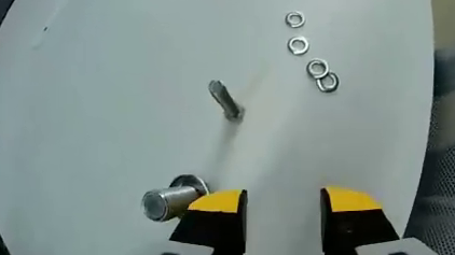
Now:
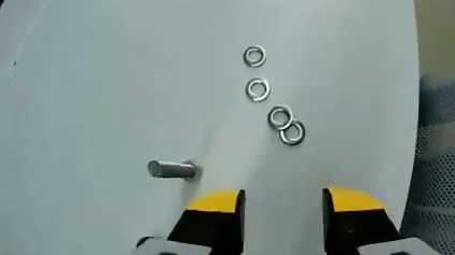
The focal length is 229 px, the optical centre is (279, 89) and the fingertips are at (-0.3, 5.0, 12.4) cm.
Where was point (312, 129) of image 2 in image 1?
[344, 81]
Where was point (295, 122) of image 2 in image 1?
[330, 73]
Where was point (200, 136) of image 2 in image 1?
[242, 85]
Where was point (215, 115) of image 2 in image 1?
[258, 65]
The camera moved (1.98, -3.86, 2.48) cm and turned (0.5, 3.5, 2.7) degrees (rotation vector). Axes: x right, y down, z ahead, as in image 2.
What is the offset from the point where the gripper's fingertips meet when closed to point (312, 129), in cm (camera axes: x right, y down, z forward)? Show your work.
In image 1: (344, 81)
Lens distortion: small
Corrected for the turn = (344, 81) rotated by (-0.5, -3.5, -2.7) degrees = (329, 80)
Disparity in y = 80 - 129 = -49 px
Pixels from centre = 80 - 89 = -9 px
Depth = (focal length * move down - pixels from centre * move ahead) / disparity = (229 * (-3.86) - (-9) * 2.48) / (-49) = (-883.94 - (-22.32)) / (-49) = -861.62 / (-49) = 17.6 cm
Right of the camera = (x - centre x) * depth / focal length = (312 - 279) * 17.6 / 229 = 2.5 cm
Down from the camera = (y - centre y) * depth / focal length = (129 - 89) * 17.6 / 229 = 3.1 cm
Offset = (right, down, depth) - fingertips = (2.5, 3.1, 17.6) - (-0.3, 5.0, 12.4) = (2.8, -1.9, 5.2) cm
Between the fingers? no
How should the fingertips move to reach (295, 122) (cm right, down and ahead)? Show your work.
In image 1: (330, 73)
Lens distortion: small
Corrected for the turn = (330, 73) rotated by (-0.5, -3.5, -2.7) degrees = (315, 73)
Disparity in y = 73 - 122 = -49 px
Pixels from centre = 73 - 89 = -16 px
Depth = (focal length * move down - pixels from centre * move ahead) / disparity = (229 * (-3.86) - (-16) * 2.48) / (-49) = (-883.94 - (-39.68)) / (-49) = -844.26 / (-49) = 17.2 cm
Right of the camera = (x - centre x) * depth / focal length = (295 - 279) * 17.2 / 229 = 1.2 cm
Down from the camera = (y - centre y) * depth / focal length = (122 - 89) * 17.2 / 229 = 2.5 cm
Offset = (right, down, depth) - fingertips = (1.2, 2.5, 17.2) - (-0.3, 5.0, 12.4) = (1.5, -2.5, 4.8) cm
Between the fingers? no
